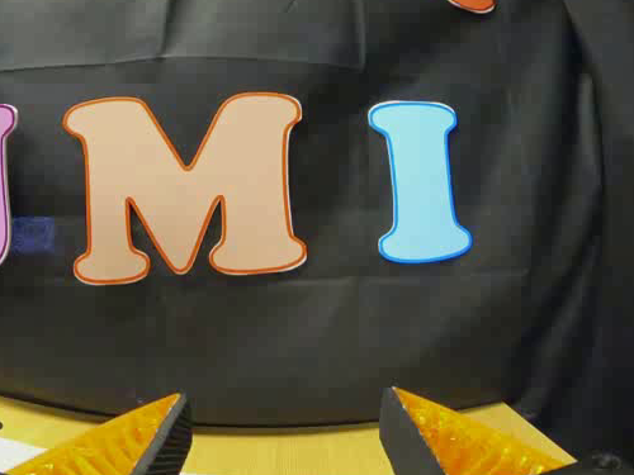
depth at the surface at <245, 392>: 0.597 m
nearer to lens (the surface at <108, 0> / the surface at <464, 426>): The surface at <464, 426>
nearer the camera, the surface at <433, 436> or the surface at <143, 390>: The surface at <433, 436>
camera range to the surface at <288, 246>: 0.593 m
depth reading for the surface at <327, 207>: 0.610 m
